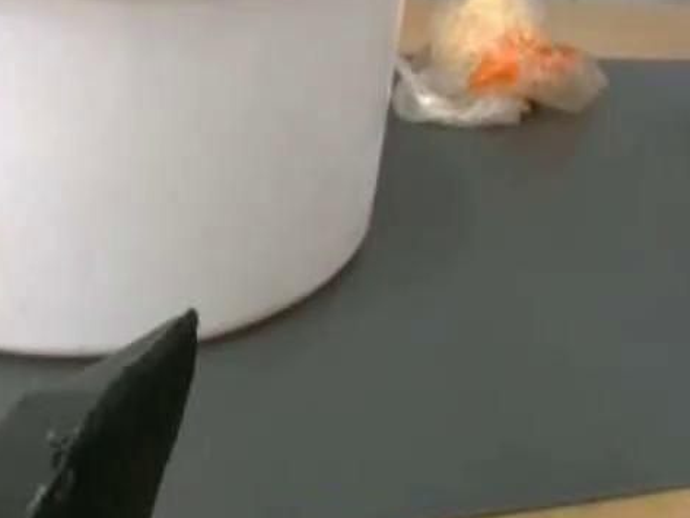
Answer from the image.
distance camera point 60,336 237 mm.
Straight-line distance, point 234,511 to point 242,372? 52 mm.
Give me the range from the camera to point 235,13. 206 mm.
How far back from the lens is point 234,511? 181 mm.
Can you tell how far point 242,372 is from the camera? 229 mm.
For this image, is point 353,301 less than 100 mm away from the camera? Write 1 for yes and 0 for no. 0
Could you estimate how far point 636,378 is from the camera? 229 mm.
